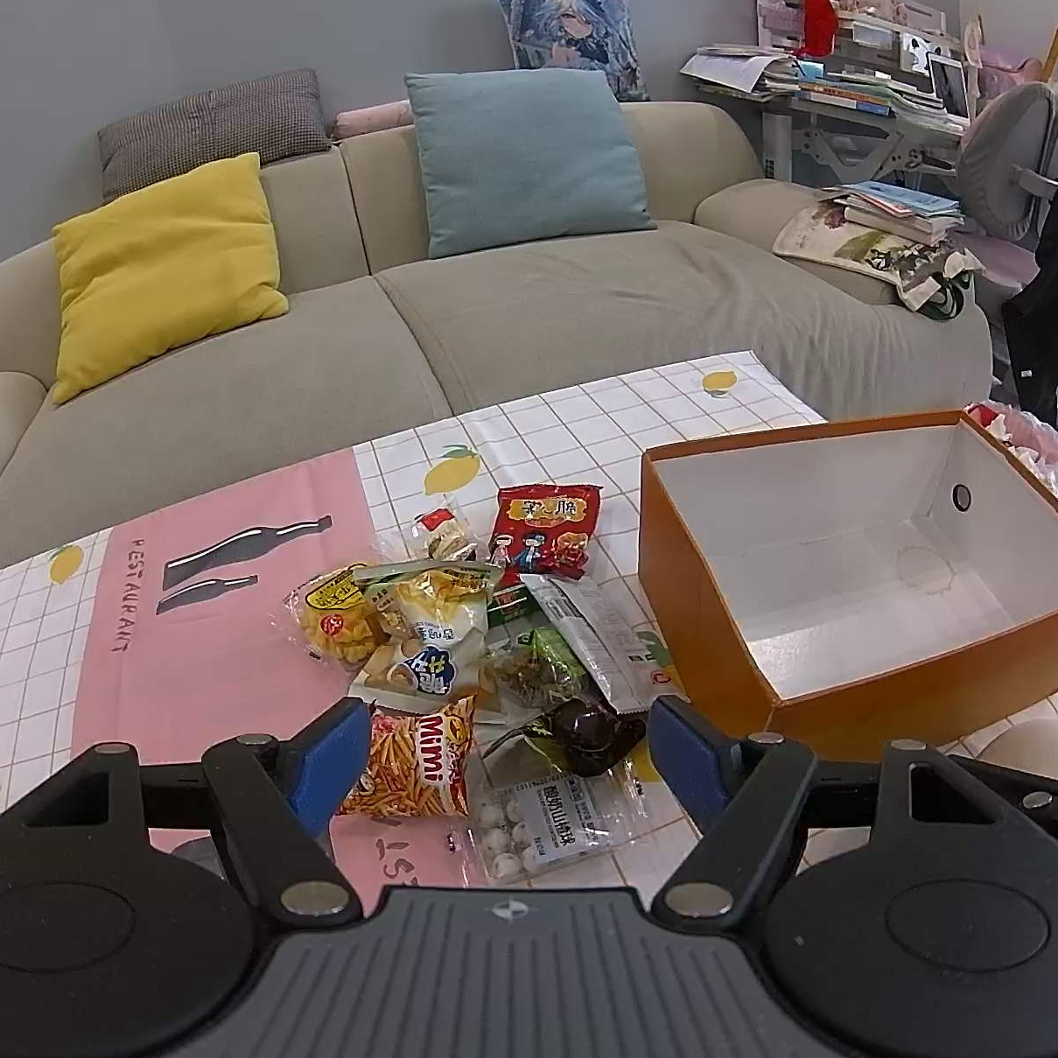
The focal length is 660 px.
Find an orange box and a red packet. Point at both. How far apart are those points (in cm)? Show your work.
Orange box: at (853, 587), depth ≈ 46.1 cm
Red packet: at (542, 532), depth ≈ 51.0 cm
Offset across the image ≈ 24.8 cm
Depth offset = 51.0 - 46.1 = 4.9 cm
Distance = √(offset across the image² + depth offset²) = √(24.8² + 4.9²) = 25.3 cm
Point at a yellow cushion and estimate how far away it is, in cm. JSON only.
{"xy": [172, 263], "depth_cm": 94.3}
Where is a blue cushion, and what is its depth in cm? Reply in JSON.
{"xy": [522, 157], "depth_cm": 108.8}
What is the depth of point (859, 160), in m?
1.23
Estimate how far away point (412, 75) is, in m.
1.06
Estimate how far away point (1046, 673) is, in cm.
32.0
